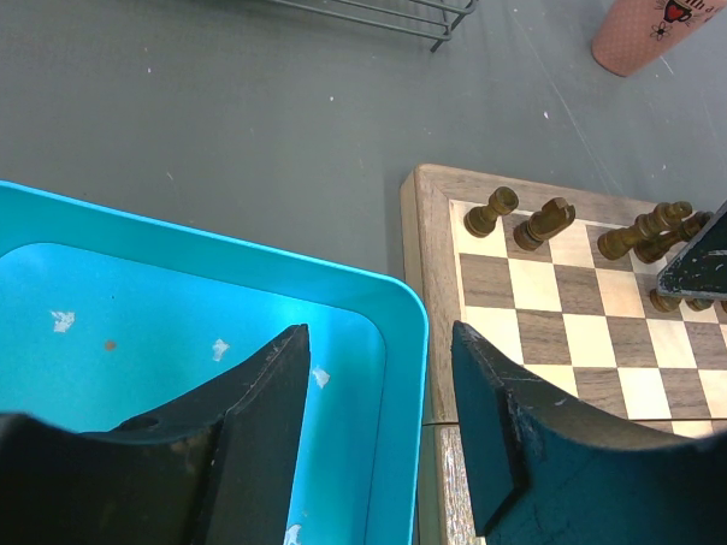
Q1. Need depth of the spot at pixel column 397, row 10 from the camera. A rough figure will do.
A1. ~35 cm

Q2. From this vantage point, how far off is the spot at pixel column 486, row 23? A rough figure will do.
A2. ~37 cm

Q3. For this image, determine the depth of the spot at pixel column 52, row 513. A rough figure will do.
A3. ~4 cm

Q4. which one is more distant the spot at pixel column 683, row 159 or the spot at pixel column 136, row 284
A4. the spot at pixel column 683, row 159

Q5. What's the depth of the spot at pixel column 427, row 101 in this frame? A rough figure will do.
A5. ~32 cm

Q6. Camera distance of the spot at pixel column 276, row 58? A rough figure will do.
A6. ~30 cm

